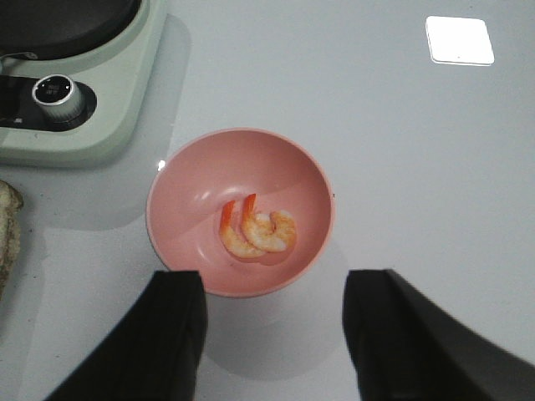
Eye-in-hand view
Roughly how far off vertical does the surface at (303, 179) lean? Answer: 26 deg
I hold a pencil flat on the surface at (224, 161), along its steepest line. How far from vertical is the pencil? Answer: 30 deg
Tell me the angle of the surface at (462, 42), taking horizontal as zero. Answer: 1 deg
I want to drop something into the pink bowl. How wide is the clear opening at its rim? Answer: 5.0 inches
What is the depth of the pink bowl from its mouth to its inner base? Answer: 2.0 inches
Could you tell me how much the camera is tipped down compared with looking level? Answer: 64 deg
